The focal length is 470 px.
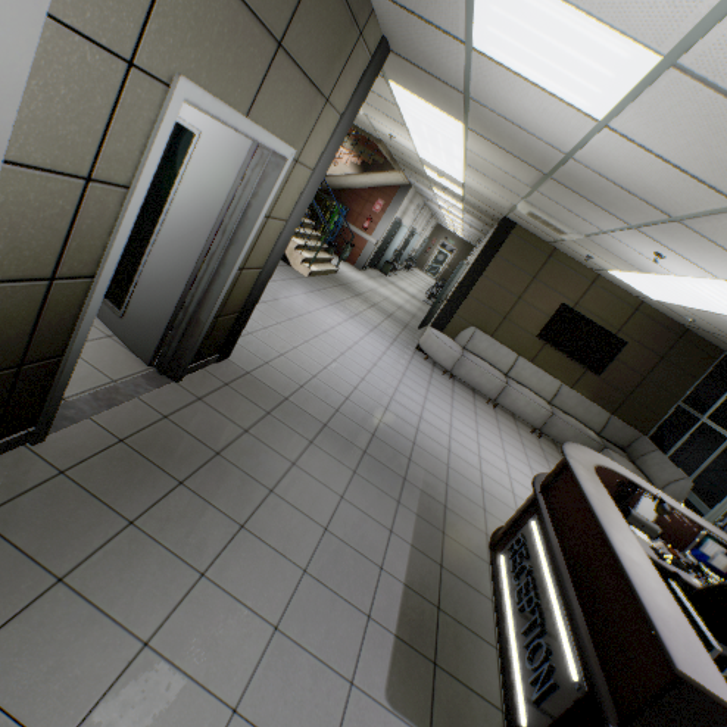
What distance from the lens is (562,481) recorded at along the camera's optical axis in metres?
4.17

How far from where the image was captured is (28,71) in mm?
1487

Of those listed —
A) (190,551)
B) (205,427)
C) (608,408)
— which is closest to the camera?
(190,551)

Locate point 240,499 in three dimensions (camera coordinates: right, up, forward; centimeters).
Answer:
(-87, -96, 327)

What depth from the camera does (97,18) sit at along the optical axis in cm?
163

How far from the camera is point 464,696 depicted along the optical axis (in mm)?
2894

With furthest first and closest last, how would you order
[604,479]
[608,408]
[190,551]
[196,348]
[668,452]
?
[608,408] → [668,452] → [604,479] → [196,348] → [190,551]

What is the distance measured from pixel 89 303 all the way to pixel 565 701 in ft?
10.9

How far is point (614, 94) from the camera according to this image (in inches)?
104

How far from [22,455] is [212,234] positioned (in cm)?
203

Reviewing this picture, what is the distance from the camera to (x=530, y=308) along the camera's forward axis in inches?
396

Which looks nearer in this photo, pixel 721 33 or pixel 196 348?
pixel 721 33

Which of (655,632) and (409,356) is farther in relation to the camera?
(409,356)

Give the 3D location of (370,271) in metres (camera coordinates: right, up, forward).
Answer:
(0.21, 3.49, 17.94)

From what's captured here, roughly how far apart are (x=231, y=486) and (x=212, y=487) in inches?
6.2

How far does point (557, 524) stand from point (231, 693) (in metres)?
2.74

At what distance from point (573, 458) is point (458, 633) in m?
1.89

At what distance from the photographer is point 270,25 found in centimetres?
250

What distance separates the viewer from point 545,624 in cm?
316

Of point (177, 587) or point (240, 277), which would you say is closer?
point (177, 587)

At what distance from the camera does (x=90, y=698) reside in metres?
1.82

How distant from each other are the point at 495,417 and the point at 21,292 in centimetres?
840

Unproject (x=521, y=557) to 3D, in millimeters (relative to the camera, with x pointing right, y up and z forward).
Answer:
(1309, -1616, 3977)
